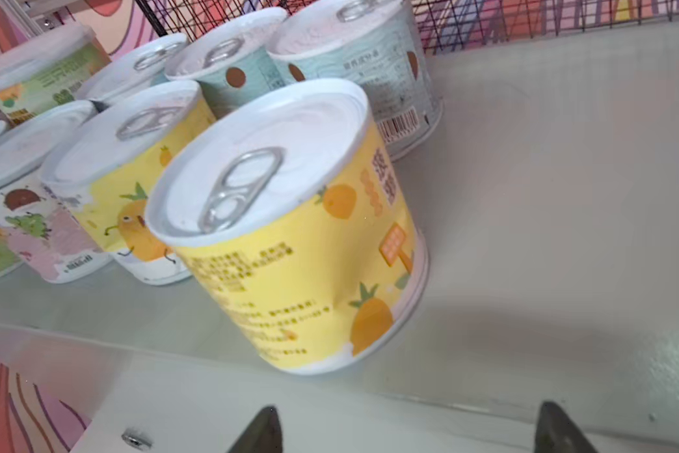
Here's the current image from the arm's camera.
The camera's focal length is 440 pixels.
How about the yellow-labelled can at 276,204, does it exceed 0.05 m across?

yes

How long do you think the yellow-labelled can at 276,204 is, in meters? Answer in a sentence.

Based on the photo, the length of the yellow-labelled can at 276,204 is estimated at 0.094 m.

Please compute the straight-line distance between the yellow-labelled can at 276,204 and the barcode at 397,125. (Unit: meters) Answer in a sentence.

The vector from the yellow-labelled can at 276,204 to the barcode at 397,125 has a length of 0.110 m.

Looking at this photo, what's the depth of the yellow-labelled can at 276,204, in meters? Answer in a sentence.

The depth at the yellow-labelled can at 276,204 is 0.113 m.

